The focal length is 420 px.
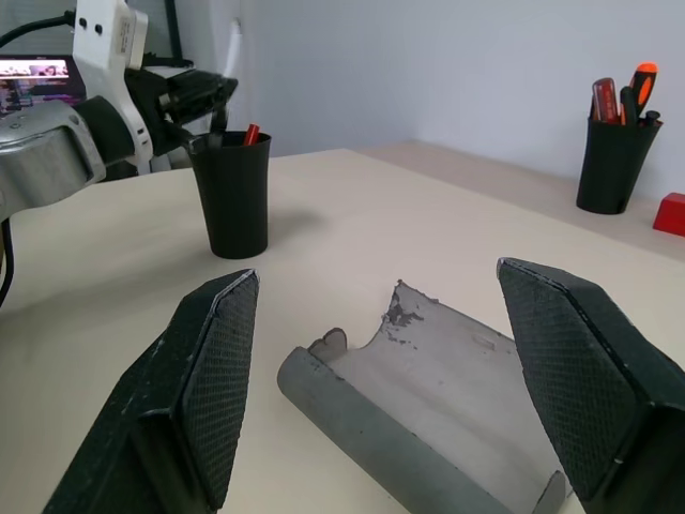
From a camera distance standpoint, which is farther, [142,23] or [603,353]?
[142,23]

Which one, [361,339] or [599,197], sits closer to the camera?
[361,339]

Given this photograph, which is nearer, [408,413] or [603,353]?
[603,353]

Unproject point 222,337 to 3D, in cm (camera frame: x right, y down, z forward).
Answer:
(-2.0, 1.5, 7.4)

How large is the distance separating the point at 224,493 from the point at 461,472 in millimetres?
170

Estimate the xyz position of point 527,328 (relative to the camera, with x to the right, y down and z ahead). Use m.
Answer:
(0.039, 0.016, 0.088)

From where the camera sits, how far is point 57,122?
0.919 ft

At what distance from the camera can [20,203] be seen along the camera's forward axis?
0.283 meters

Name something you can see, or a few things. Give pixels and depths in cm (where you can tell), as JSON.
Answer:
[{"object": "red marker", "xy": [249, 134], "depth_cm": 40.6}, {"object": "black cup", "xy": [231, 191]}]

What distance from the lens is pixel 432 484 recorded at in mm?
200

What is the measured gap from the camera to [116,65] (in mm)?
296

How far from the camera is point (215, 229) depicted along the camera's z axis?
427mm

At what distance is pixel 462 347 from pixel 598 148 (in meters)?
0.414

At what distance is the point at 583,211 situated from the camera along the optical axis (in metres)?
0.587

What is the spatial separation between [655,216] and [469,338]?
43.9 centimetres

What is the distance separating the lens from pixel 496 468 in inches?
8.78

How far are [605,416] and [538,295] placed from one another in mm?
25

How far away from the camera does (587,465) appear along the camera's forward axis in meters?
0.068
